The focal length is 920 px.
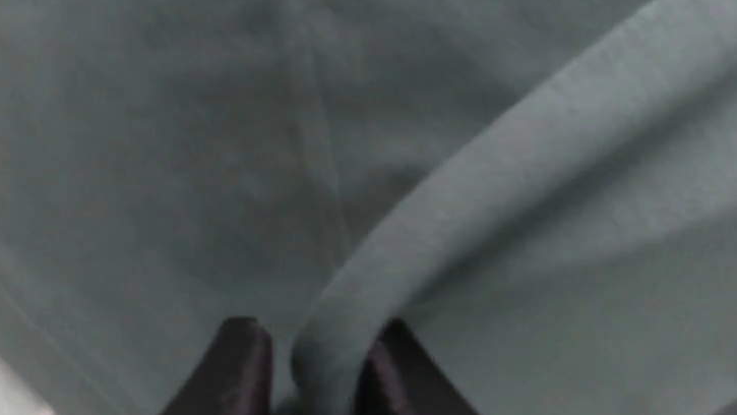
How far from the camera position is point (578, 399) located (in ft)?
0.683

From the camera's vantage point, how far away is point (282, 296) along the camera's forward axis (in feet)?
0.733

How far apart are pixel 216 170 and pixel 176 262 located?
0.026 m

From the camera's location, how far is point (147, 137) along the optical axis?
0.224 m

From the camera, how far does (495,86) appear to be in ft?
0.674

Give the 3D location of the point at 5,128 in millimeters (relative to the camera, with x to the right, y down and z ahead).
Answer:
(-94, -20, 230)

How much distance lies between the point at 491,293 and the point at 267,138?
6.3 centimetres

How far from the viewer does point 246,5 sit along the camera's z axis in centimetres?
21.2

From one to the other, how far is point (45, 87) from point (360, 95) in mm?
81

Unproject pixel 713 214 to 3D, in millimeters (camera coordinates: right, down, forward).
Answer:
(68, 1, 190)

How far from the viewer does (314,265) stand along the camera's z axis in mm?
221

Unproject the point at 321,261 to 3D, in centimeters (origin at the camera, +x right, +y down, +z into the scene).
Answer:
(-1.1, 1.3, 22.0)

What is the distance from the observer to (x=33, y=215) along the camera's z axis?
9.17 inches

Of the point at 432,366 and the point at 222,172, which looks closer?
the point at 432,366

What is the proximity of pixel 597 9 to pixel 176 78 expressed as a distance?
0.321 ft

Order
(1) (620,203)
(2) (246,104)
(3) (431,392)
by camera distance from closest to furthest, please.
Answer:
1. (3) (431,392)
2. (1) (620,203)
3. (2) (246,104)

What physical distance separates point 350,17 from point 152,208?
69 mm

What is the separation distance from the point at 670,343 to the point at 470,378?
0.140 ft

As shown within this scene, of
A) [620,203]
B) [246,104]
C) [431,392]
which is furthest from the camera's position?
[246,104]

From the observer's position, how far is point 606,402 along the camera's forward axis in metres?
0.208

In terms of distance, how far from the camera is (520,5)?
7.90 inches

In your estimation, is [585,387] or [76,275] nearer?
[585,387]
